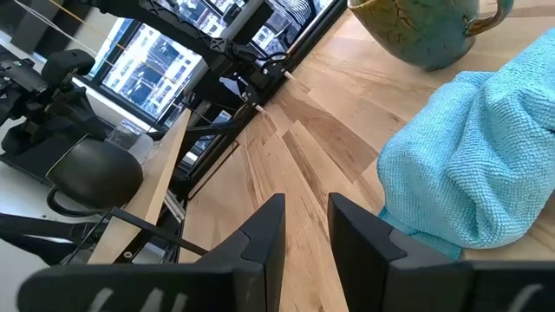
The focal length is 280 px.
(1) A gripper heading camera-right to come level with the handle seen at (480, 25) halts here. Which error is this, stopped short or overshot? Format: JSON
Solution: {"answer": "stopped short"}
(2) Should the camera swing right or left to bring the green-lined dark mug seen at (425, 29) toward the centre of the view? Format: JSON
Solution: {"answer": "right"}
